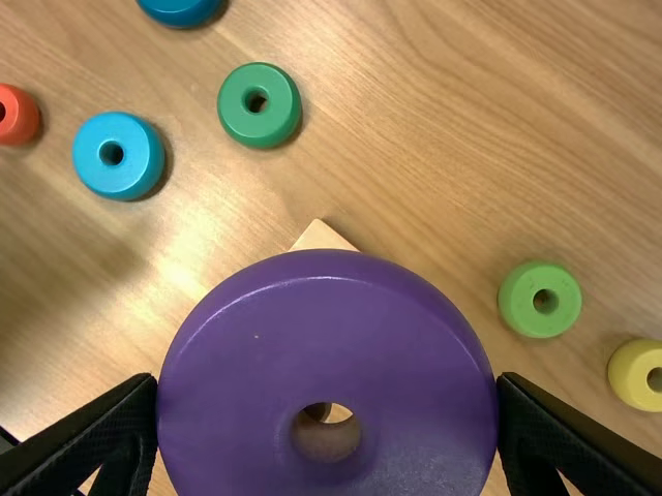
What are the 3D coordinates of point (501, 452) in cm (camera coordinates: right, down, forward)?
(4.0, 4.6, 9.0)

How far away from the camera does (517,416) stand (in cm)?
8.2

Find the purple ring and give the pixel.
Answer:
(414, 352)

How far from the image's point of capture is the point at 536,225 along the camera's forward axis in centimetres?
28.6

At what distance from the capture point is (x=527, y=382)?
84 mm

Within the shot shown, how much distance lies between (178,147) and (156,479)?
25.5 cm

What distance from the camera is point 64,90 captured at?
0.298 metres

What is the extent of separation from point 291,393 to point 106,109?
0.977 ft

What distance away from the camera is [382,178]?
29.0cm

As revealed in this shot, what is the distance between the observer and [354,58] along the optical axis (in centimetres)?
28.7

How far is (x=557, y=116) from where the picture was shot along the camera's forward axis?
0.926 ft

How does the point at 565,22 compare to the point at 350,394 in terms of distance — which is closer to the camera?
the point at 350,394

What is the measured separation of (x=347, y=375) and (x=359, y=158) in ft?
0.748

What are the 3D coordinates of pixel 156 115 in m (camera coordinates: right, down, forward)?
(-0.124, -0.100, 0.296)

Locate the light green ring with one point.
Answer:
(522, 311)

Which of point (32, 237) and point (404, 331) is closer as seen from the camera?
point (404, 331)

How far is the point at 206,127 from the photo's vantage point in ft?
0.965

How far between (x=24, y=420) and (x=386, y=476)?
341 millimetres

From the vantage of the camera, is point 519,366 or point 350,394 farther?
point 519,366
